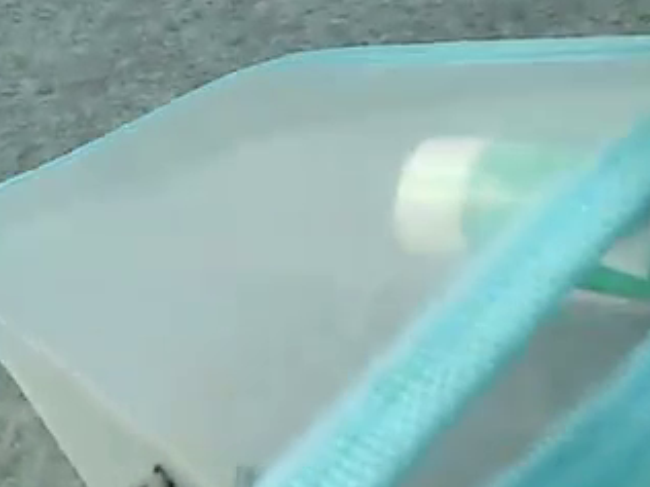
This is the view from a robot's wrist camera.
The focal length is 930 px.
> quick check: the spot at pixel (54, 148) or the spot at pixel (112, 13) closer to cam?
The spot at pixel (54, 148)
> What's the depth to the spot at pixel (264, 5)?
About 14.2 inches
> Which is closer: the spot at pixel (198, 25), the spot at pixel (492, 346)?
The spot at pixel (492, 346)
> what's the real distance the spot at pixel (112, 13) to the spot at pixel (54, 148)
About 3.1 inches
> From this vantage point, how far off is the spot at pixel (138, 7)?
About 14.5 inches
